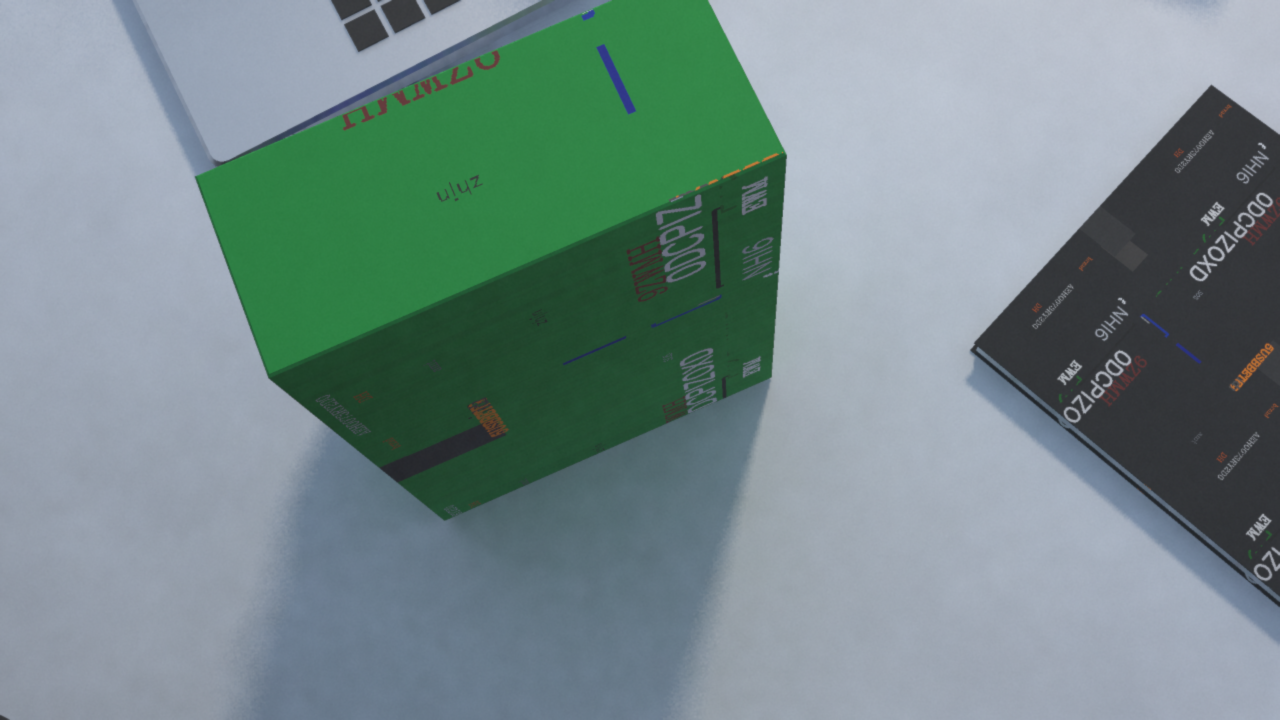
Let me know the depth of the box at (518,251). Give it in mm. Reply in plain English.
=> The camera is 383 mm from the box at (518,251).
Let me know the depth of the point at (250,131). Give it in mm. Reply in plain English.
=> The camera is 647 mm from the point at (250,131).
Let me know the depth of the point at (1197,481). Give it in mm. Reply in plain English.
=> The camera is 573 mm from the point at (1197,481).
Let me know the depth of the point at (1225,466). Give it in mm. Reply in plain English.
=> The camera is 574 mm from the point at (1225,466).
Let me know the depth of the point at (709,481). Give it in mm. Reply in plain English.
=> The camera is 599 mm from the point at (709,481).
